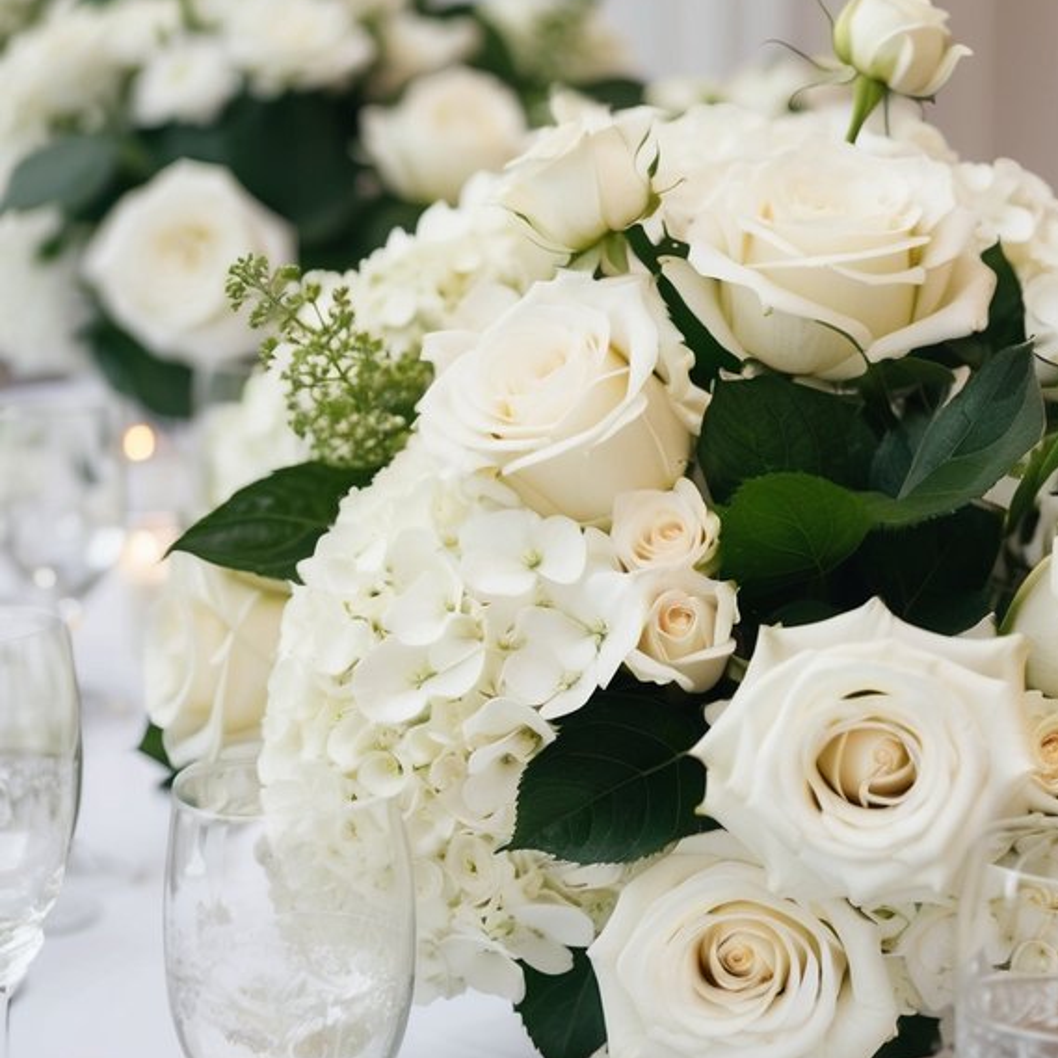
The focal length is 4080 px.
**Teleop here, how wide is the cream colored rose at x=869, y=753 so I can set the jaws?**
9.9 cm.

**distance camera the cream colored rose at x=869, y=753**
119.9 cm.

